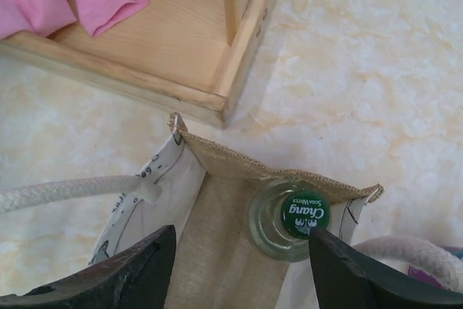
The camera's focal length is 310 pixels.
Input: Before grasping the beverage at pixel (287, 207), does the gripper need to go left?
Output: No
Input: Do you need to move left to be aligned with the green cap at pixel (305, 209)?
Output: No
